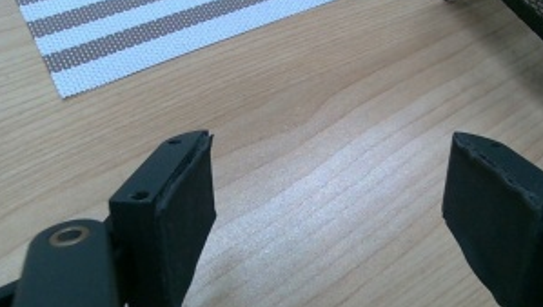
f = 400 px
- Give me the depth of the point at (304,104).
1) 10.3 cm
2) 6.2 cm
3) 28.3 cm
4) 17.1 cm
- 4) 17.1 cm
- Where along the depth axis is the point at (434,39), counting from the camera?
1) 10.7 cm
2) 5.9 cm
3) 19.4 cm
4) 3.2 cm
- 3) 19.4 cm
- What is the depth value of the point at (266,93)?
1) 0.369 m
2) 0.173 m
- 2) 0.173 m
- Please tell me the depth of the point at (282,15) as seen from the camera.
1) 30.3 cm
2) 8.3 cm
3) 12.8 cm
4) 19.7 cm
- 4) 19.7 cm
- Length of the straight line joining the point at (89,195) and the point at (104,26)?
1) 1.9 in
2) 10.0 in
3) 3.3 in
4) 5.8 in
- 3) 3.3 in
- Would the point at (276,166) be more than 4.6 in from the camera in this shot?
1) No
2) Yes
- 2) Yes
